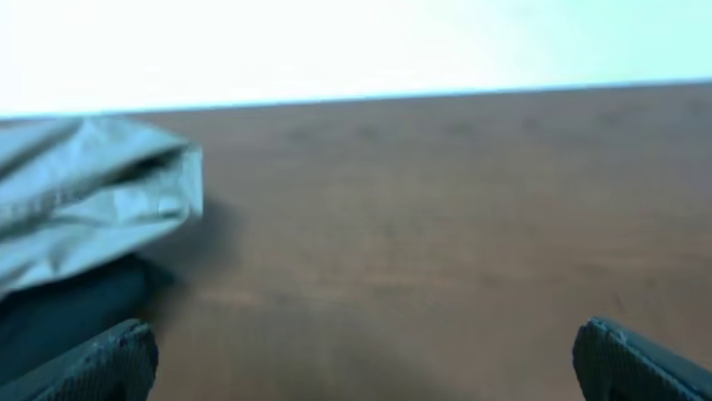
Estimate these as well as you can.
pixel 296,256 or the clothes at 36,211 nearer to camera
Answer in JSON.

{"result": "clothes at 36,211"}

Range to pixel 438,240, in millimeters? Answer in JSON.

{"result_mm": 389}

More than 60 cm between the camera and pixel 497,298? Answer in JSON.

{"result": false}

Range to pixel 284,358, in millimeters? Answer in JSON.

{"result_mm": 304}

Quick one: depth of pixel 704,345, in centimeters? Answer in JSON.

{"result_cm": 29.8}

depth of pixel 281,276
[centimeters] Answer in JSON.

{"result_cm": 36.3}

